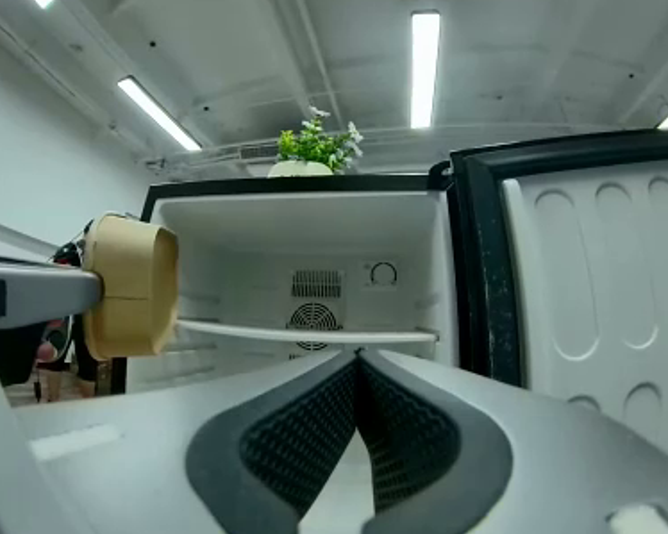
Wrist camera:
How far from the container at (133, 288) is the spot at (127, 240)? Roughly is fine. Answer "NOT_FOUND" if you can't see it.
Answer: 3 cm.
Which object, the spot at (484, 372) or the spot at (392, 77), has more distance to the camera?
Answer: The spot at (392, 77).
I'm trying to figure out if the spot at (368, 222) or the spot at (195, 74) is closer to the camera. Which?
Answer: The spot at (368, 222).
